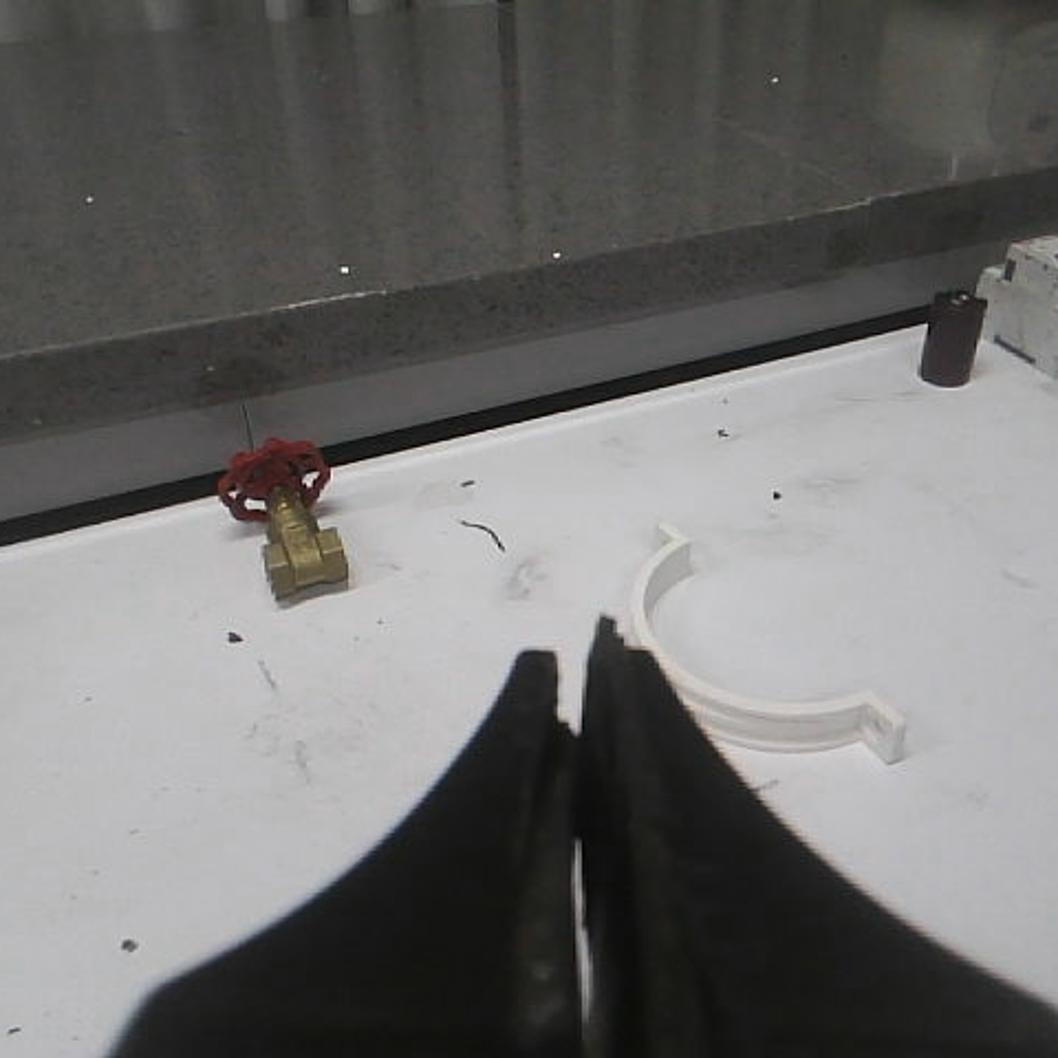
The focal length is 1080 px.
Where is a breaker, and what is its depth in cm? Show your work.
Position in the image: (1052, 314)
Edges: (1036, 240), (1056, 375)
Size in pixels = sqrt((1056 - 1036)**2 + (375 - 240)**2) = 136 px
Real size ~ 8.3 cm
Depth = focal length * real size / size in pixels = 1080 * 8.3 / 136 = 65.9 cm
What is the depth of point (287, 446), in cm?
50.6
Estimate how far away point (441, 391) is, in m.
0.59
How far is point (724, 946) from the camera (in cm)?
6.6
